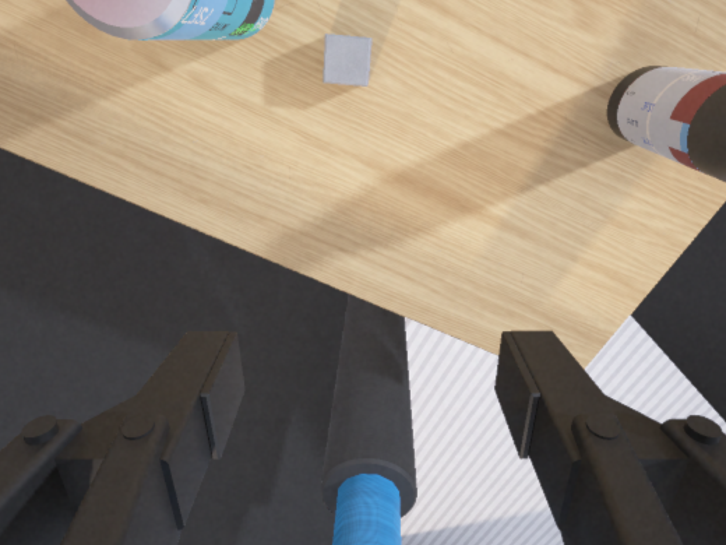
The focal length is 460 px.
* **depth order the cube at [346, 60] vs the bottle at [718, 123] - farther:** cube
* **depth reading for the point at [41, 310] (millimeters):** 676
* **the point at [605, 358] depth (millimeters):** 1231
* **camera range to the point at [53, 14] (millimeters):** 280
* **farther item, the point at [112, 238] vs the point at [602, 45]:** point at [112, 238]
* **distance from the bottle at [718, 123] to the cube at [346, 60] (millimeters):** 184
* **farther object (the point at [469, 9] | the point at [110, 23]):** point at [469, 9]
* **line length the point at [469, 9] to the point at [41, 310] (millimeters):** 701
